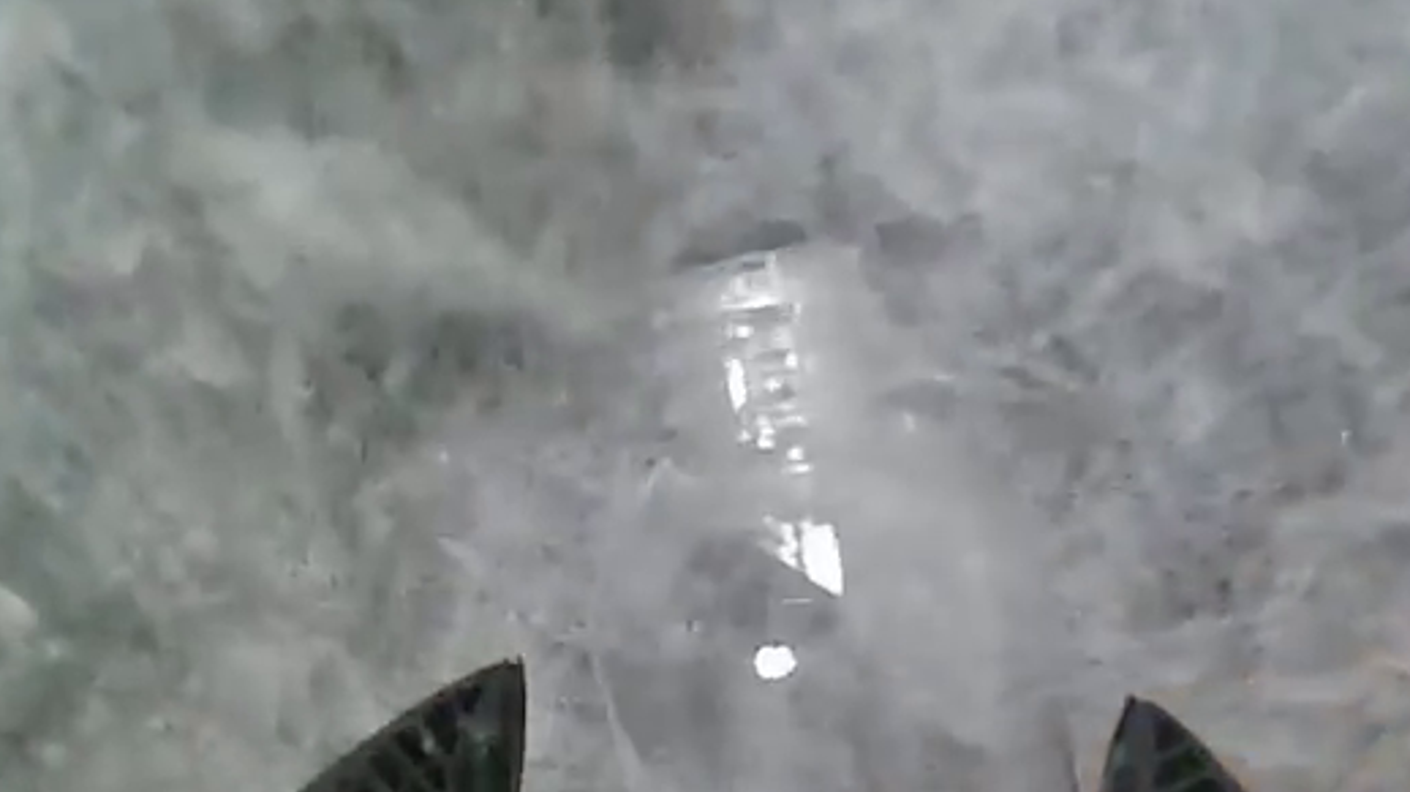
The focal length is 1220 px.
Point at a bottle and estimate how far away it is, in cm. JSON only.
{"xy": [847, 749], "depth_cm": 14.4}
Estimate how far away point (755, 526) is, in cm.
13.6
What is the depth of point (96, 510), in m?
0.13
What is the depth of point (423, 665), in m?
0.13
